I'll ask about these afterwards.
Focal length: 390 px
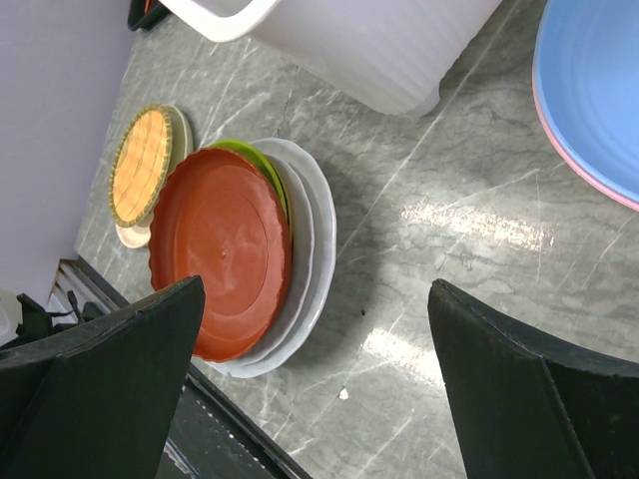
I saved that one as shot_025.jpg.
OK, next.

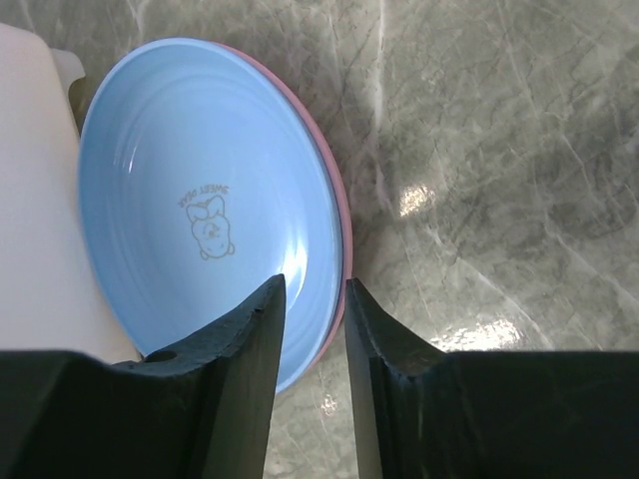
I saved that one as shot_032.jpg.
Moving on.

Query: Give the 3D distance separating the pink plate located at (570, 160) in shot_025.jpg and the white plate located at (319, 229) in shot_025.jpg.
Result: 16.2 centimeters
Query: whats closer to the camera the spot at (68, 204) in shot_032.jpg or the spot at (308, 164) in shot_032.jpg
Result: the spot at (308, 164) in shot_032.jpg
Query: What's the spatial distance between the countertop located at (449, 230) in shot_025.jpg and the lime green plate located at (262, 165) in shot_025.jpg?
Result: 15.1 centimeters
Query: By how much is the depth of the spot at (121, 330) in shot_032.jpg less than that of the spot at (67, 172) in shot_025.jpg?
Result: 43.3 centimeters
